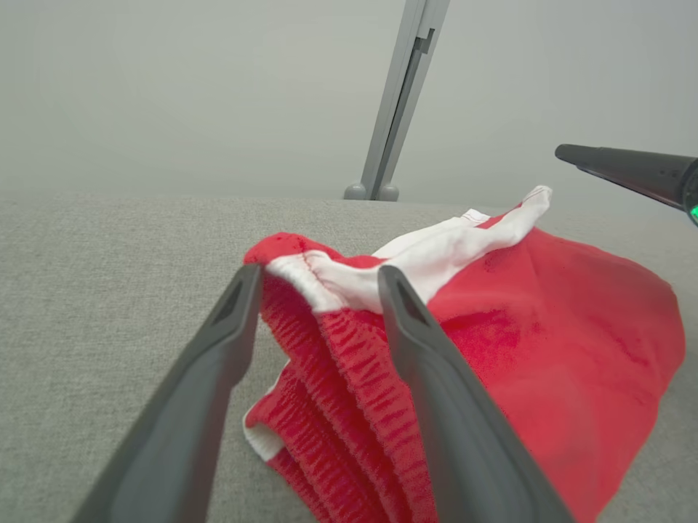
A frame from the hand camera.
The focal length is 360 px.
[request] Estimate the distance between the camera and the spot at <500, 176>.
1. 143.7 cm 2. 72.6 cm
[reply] 2. 72.6 cm
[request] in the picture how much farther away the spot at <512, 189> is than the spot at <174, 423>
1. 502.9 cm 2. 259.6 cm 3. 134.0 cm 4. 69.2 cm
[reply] 4. 69.2 cm
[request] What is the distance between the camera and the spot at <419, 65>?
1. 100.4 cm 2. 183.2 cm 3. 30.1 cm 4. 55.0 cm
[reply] 4. 55.0 cm
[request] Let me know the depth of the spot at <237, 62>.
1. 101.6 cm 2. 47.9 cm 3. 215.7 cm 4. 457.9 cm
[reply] 2. 47.9 cm
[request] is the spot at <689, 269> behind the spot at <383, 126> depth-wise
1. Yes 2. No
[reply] 2. No
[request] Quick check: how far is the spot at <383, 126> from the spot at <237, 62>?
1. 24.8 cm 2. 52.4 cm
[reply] 1. 24.8 cm
